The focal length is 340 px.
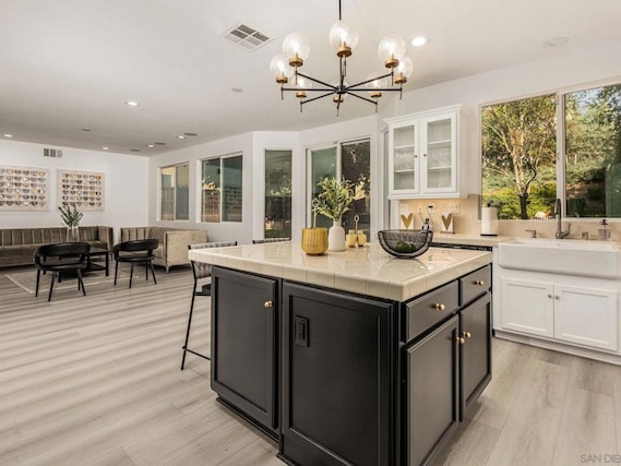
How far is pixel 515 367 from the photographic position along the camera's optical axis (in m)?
2.64

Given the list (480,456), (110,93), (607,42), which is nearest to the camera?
(480,456)

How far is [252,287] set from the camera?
69.4 inches

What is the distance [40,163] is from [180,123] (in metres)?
4.17

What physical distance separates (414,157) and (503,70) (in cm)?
125

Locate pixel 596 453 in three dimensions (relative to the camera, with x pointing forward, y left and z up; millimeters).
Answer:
(1678, -1404, -1082)

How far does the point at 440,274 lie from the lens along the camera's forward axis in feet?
4.71

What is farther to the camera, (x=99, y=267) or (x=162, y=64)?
(x=99, y=267)

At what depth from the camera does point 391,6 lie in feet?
8.44

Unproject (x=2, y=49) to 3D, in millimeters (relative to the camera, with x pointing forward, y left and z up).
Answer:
(3294, 2922, 1741)

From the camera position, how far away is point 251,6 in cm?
260

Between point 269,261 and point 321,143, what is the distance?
4.88 meters

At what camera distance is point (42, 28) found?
2947 millimetres

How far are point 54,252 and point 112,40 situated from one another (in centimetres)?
305

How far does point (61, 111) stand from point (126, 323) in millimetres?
3724

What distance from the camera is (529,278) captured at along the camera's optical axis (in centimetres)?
296

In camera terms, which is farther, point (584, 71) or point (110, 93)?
point (110, 93)

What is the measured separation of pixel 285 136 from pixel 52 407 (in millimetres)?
5446

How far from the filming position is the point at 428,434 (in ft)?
4.78

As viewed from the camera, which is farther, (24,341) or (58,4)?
(24,341)

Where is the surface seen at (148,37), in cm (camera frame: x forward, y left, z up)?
(309, 144, 174)

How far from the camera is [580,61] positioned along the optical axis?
10.6ft

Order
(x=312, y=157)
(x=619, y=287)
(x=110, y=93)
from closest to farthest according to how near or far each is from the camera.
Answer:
(x=619, y=287), (x=110, y=93), (x=312, y=157)
